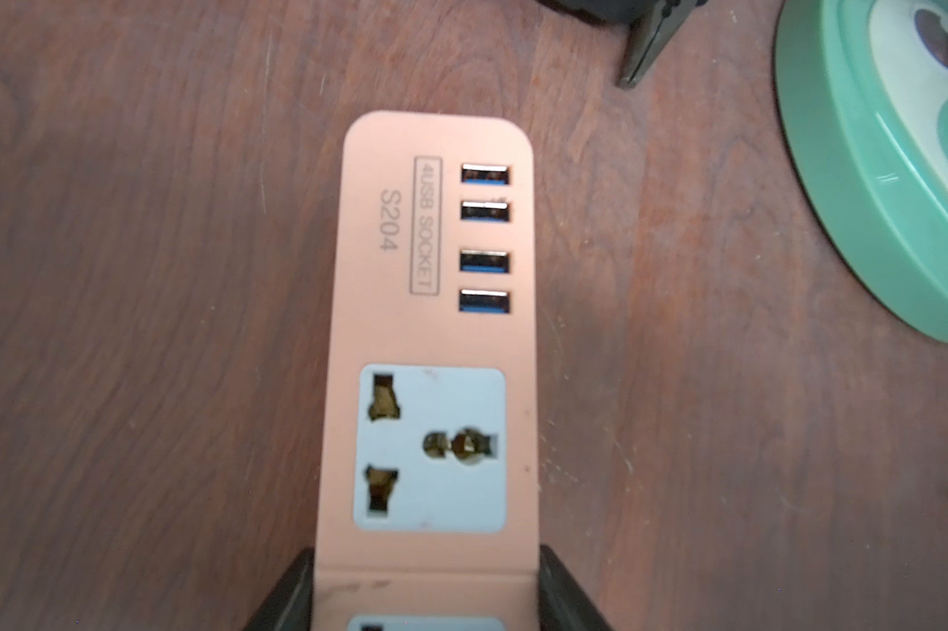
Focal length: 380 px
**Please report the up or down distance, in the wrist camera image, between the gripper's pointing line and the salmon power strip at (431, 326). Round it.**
up by 5 cm

